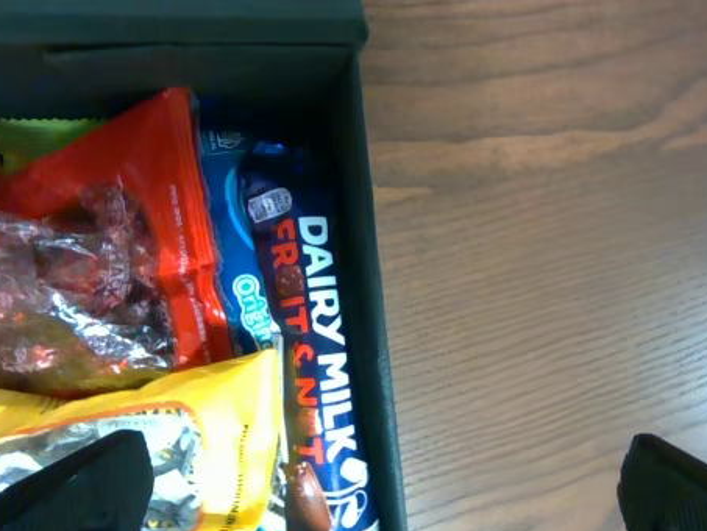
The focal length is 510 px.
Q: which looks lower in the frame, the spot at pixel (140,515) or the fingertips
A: The spot at pixel (140,515) is lower in the frame.
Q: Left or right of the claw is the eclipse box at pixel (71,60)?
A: Left, judging by the image.
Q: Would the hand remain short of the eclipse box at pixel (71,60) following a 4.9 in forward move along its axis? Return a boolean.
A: false
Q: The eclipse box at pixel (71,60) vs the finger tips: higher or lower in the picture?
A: In the picture, the eclipse box at pixel (71,60) appears higher than the finger tips.
